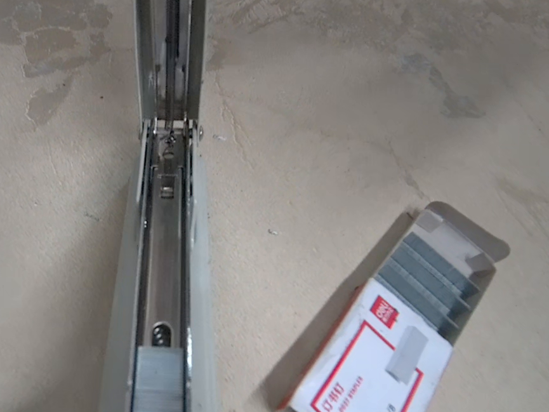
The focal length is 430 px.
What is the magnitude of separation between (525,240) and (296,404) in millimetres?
172

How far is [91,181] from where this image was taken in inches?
6.76

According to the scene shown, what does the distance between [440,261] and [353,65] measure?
0.437 ft

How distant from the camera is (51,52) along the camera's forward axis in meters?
0.20

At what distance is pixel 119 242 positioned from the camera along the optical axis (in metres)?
0.16

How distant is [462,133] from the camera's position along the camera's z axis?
0.971 feet

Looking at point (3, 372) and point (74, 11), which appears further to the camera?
point (74, 11)

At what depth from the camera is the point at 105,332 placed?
0.463 feet

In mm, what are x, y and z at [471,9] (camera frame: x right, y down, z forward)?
(138, -135, 392)

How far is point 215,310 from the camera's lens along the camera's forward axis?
0.543 feet

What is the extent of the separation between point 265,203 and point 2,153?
119 mm

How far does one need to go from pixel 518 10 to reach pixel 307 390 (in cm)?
37.6

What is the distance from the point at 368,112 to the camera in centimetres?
27.3

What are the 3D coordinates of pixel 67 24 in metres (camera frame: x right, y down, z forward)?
(-0.110, -0.092, 0.216)

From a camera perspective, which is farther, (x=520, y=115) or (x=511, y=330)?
(x=520, y=115)

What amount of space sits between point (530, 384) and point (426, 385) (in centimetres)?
6.3

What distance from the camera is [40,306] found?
0.14 meters

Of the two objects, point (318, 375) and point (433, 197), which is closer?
point (318, 375)

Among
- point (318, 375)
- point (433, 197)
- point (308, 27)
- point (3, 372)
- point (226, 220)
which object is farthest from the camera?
point (308, 27)

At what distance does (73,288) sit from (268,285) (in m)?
0.08

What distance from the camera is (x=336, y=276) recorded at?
0.655ft

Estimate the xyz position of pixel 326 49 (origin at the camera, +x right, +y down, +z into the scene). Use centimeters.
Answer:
(2.7, -8.9, 29.3)

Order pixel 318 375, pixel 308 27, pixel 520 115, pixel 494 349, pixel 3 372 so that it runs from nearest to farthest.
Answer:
pixel 3 372, pixel 318 375, pixel 494 349, pixel 308 27, pixel 520 115
